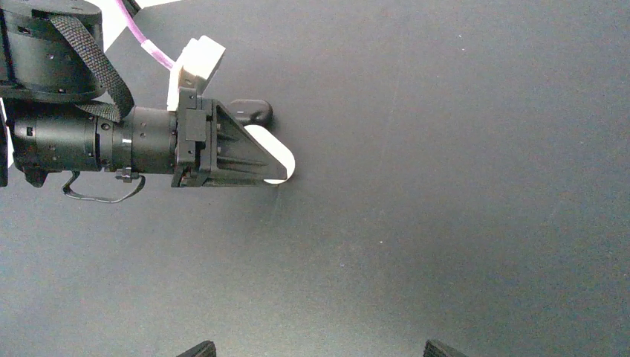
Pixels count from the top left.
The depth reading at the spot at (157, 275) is 330 mm.
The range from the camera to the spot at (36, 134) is 223 mm.
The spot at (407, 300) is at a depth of 243 mm.
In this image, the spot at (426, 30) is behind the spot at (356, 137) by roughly 51 mm.
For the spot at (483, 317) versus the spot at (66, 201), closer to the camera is the spot at (483, 317).
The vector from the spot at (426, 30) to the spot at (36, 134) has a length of 402 mm.
